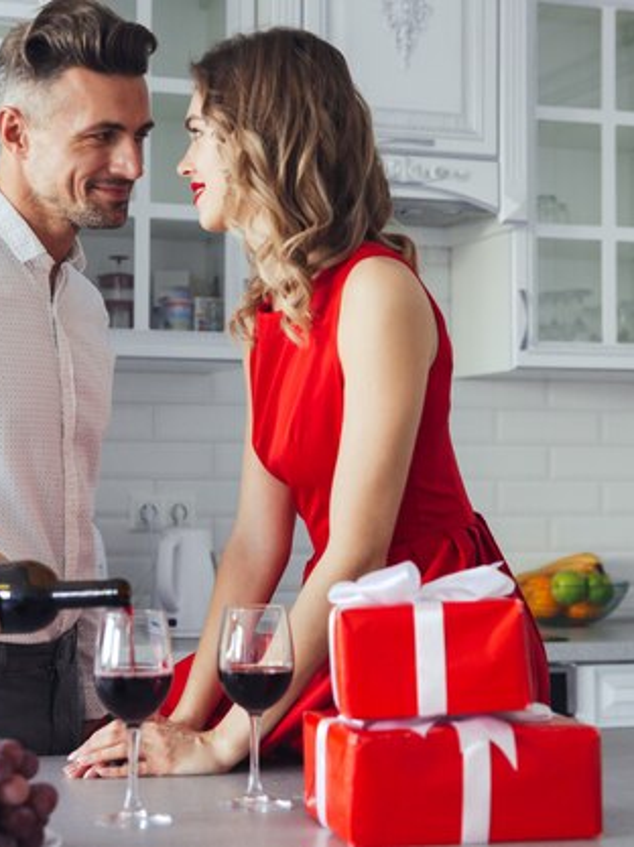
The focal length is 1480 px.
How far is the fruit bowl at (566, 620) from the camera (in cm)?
363.5
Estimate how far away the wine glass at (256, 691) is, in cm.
142.5
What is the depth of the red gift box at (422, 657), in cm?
135.7
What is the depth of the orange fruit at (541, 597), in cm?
361.9
